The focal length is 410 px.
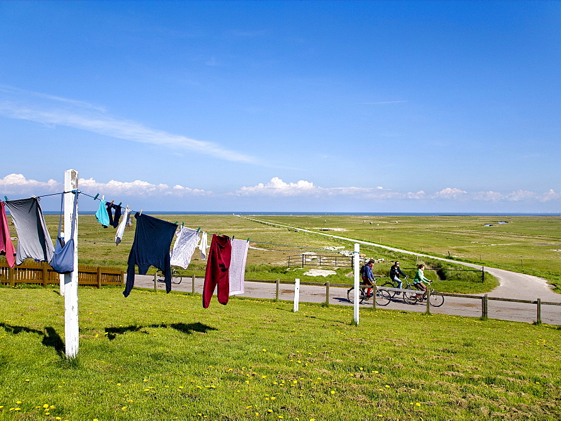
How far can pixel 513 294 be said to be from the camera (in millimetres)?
25683

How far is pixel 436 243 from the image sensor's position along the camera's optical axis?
7394 centimetres

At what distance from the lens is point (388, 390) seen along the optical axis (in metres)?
7.27

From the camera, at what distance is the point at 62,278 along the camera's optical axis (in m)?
15.1

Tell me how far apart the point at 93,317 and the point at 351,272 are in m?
24.7

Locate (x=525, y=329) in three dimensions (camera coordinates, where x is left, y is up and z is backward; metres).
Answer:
(-9.27, -4.50, -15.35)

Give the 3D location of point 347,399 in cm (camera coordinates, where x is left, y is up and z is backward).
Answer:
(-114, -319, -688)

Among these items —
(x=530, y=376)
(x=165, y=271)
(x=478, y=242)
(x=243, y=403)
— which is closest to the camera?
(x=243, y=403)

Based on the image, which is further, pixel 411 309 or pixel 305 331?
pixel 411 309

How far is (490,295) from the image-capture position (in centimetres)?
2540

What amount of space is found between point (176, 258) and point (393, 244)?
57.2 meters

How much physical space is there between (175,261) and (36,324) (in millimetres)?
4107

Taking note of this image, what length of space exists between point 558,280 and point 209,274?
31.1m

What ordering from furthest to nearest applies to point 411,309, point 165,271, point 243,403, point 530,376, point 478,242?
point 478,242
point 411,309
point 165,271
point 530,376
point 243,403

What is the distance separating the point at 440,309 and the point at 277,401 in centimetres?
1565

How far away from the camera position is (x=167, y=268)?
1071 cm

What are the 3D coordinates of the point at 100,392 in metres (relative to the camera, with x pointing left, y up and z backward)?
(3.00, -3.04, -6.81)

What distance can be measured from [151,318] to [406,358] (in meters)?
7.54

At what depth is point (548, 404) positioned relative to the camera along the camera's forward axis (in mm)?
6897

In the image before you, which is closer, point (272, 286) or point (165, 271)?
point (165, 271)

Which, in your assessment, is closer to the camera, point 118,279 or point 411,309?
point 411,309

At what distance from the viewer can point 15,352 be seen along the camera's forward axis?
8271 millimetres

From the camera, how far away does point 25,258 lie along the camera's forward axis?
386 inches
